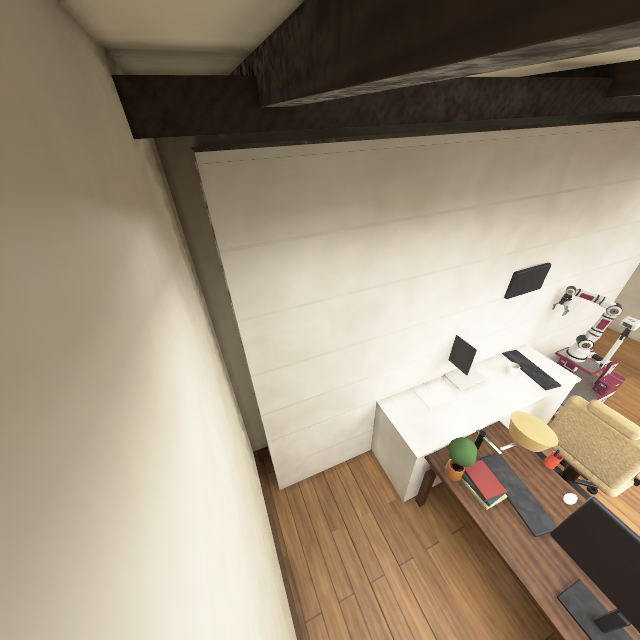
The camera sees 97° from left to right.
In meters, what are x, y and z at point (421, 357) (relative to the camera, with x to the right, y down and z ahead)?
(0.872, 0.322, 2.429)

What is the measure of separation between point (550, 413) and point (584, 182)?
7.126ft

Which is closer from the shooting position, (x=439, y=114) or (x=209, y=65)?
(x=209, y=65)

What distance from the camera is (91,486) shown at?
190mm

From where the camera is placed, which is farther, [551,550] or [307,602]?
[307,602]

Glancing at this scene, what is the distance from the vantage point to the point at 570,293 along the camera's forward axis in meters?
2.651

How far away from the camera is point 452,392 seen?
2.569m

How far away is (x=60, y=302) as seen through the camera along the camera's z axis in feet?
0.696

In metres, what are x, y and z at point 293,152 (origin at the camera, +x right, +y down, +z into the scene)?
(-0.114, -0.720, 1.216)

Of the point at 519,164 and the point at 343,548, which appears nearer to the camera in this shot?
the point at 519,164

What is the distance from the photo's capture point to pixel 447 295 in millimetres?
2126

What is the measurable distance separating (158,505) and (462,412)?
258.2 cm

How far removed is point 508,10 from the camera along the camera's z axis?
200mm

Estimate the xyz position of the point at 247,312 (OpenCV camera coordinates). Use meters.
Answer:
(-0.394, -0.041, 1.539)

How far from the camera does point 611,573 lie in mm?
1265

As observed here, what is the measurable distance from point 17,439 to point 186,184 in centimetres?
161.6

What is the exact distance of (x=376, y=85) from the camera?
1.289ft

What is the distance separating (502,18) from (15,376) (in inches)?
15.33

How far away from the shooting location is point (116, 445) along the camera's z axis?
23.7 cm

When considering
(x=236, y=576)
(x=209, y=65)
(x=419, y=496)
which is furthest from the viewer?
(x=419, y=496)

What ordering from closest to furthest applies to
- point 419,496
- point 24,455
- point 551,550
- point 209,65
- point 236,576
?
point 24,455, point 236,576, point 209,65, point 551,550, point 419,496

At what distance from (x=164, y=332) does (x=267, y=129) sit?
0.699 m

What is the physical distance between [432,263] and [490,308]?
953 millimetres
